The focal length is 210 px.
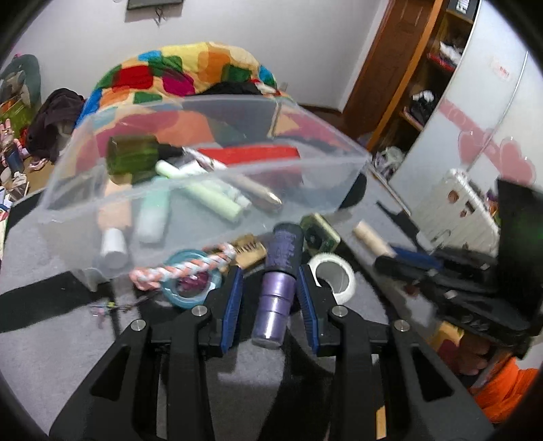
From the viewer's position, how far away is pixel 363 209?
245 mm

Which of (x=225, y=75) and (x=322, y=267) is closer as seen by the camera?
(x=322, y=267)

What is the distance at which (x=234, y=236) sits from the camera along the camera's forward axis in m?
0.16

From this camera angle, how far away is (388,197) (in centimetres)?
28.3

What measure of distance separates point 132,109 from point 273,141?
0.20 meters

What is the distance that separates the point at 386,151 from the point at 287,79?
117.5 cm

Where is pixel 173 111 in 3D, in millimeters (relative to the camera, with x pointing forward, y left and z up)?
(194, 111, 121)

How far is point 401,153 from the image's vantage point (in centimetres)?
137.6

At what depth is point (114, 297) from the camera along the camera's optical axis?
109 millimetres

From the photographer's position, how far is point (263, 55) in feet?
4.64

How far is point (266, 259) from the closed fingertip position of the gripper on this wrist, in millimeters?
14

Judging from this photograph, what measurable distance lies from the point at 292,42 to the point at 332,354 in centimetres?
209.8

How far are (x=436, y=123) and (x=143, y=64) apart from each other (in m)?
1.50

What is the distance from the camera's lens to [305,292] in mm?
93

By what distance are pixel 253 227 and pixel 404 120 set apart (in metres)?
1.63

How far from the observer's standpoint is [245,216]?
149mm

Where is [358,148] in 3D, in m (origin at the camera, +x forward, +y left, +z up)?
(0.188, -0.087, 0.071)

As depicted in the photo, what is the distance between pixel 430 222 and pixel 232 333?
0.91 m

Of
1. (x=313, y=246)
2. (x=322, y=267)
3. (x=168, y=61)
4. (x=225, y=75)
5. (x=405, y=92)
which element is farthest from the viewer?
(x=405, y=92)

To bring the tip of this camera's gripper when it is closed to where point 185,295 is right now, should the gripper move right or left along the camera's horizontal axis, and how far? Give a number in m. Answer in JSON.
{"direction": "left", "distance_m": 0.057}

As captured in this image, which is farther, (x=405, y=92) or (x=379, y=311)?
(x=405, y=92)

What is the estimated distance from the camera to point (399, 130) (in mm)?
1284

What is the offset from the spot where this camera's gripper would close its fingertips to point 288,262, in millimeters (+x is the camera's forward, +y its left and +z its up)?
(5, -11, 6)

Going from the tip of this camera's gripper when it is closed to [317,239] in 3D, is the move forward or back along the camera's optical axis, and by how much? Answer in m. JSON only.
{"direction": "forward", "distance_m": 0.037}

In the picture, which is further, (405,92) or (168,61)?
(405,92)

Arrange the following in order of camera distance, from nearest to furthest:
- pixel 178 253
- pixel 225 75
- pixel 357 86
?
pixel 178 253, pixel 225 75, pixel 357 86

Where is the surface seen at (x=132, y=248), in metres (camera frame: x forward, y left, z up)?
(0.110, 0.088, -0.019)
